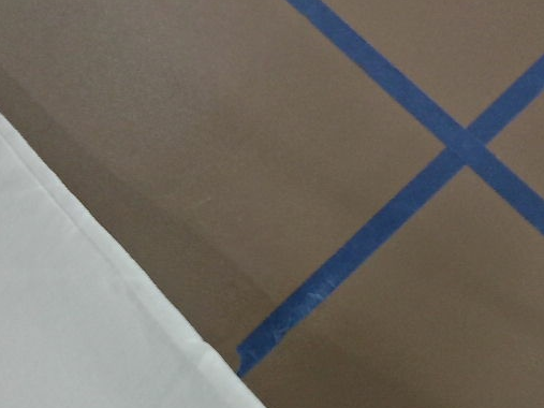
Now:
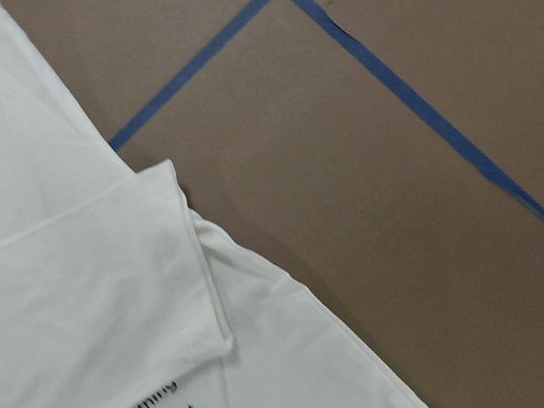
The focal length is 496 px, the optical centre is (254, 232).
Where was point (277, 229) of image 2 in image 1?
out of view
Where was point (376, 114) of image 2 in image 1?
out of view
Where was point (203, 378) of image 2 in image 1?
out of view
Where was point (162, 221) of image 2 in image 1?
out of view
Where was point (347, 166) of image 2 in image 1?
out of view
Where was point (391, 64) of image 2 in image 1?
out of view
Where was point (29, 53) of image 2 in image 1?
out of view
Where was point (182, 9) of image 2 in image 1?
out of view
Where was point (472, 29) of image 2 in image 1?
out of view
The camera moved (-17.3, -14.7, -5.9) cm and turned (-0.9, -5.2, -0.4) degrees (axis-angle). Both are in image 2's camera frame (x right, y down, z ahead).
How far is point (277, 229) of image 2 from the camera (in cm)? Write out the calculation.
Same point in image 1: out of view, so can't triangulate
Estimated depth ≈ 32.1 cm
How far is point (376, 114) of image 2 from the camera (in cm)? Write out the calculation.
Same point in image 1: out of view, so can't triangulate
Estimated depth ≈ 31.8 cm
